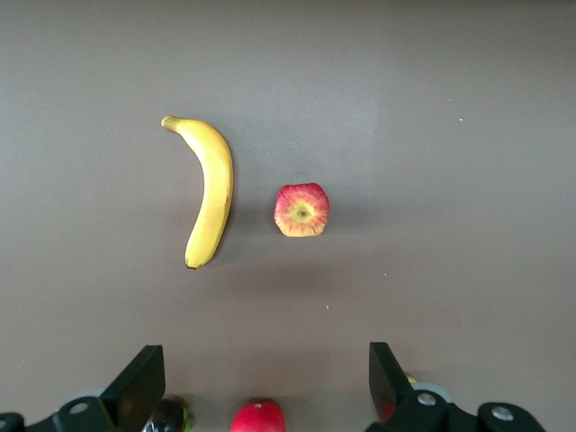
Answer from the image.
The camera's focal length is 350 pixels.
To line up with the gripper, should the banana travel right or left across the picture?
Right.
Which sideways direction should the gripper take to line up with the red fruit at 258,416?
Left.
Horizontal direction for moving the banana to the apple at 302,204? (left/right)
Right.
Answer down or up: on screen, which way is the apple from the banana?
Down.
